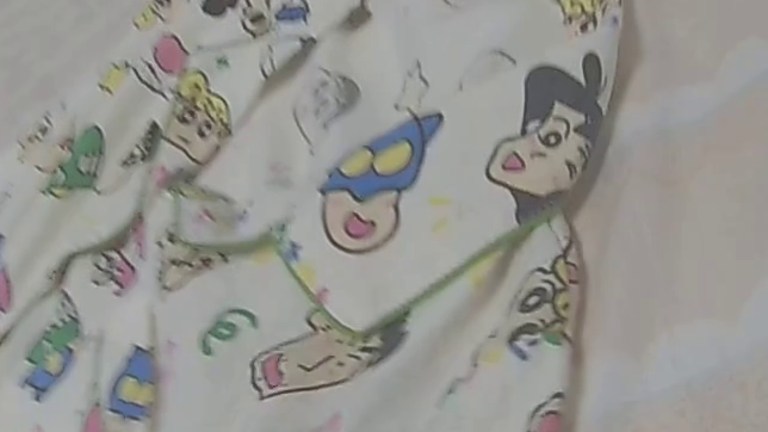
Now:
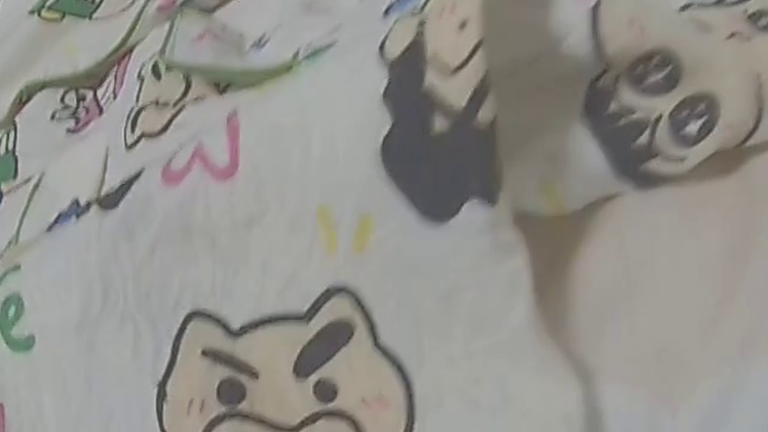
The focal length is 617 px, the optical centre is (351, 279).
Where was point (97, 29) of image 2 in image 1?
[106, 200]
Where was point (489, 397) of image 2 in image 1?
[442, 427]
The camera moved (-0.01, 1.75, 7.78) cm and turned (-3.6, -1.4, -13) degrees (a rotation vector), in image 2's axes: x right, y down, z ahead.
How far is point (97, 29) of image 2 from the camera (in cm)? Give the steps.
Same point in image 1: (106, 200)
Lens distortion: too large to triangulate
Estimated depth: about 25.6 cm
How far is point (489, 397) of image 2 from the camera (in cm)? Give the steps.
Same point in image 1: (442, 427)
Lens distortion: small
With the camera's turn undone = (442, 427) rotated by (3.6, 1.4, 13) degrees = (425, 405)
Disparity in x = 425 - 489 = -64 px
Pixels from centre = 425 - 351 = 74 px
Depth = (focal length * move right - pixels from centre * move ahead) / disparity = (617 * (-0.01) - 74 * 7.78) / (-64) = (-6.17 - 575.72) / (-64) = -581.89 / (-64) = 9.1 cm
